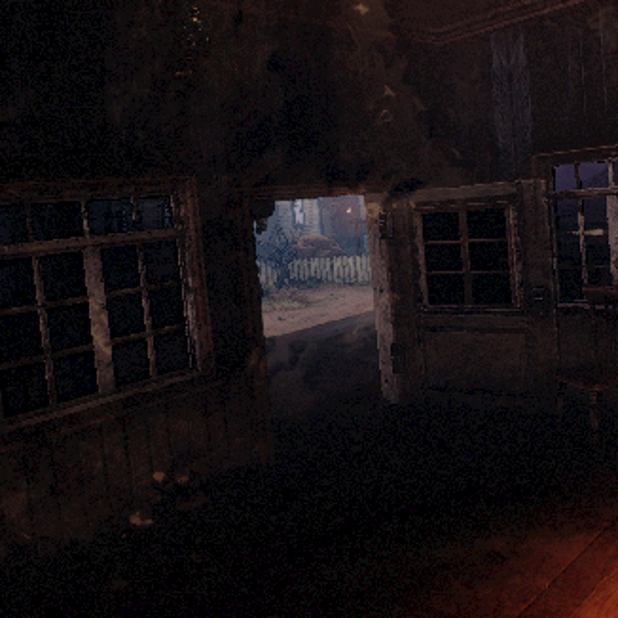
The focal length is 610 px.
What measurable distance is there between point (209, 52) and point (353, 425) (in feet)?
11.8

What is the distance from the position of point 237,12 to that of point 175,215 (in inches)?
68.6

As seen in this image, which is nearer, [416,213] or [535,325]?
[535,325]

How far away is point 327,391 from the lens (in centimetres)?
706

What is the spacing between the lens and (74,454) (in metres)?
4.49

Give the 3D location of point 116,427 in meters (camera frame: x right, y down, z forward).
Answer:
(-1.30, 0.79, 4.63)

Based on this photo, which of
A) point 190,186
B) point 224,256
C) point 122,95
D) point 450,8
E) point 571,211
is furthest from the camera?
point 571,211

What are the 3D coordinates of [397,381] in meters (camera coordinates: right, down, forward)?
(0.93, 0.72, 6.30)

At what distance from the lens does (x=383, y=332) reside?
634 centimetres

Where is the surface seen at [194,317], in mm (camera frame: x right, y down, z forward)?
(-846, 35, 4884)

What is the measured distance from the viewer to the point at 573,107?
528 cm

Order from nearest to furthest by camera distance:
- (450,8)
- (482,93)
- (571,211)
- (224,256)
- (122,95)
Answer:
1. (122,95)
2. (224,256)
3. (450,8)
4. (482,93)
5. (571,211)

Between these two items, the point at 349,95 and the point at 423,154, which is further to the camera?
the point at 423,154

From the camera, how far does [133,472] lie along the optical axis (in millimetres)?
4739

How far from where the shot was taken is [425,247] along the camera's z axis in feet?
21.3

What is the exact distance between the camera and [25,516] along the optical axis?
14.3ft

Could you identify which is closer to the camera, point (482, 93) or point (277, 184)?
point (277, 184)

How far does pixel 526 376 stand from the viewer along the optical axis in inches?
217

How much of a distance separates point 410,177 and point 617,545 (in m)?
3.97

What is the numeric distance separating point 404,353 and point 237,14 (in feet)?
11.6

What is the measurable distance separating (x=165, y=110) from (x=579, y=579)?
4113 mm

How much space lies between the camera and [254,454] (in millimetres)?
5338

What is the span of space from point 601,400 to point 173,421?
3566mm
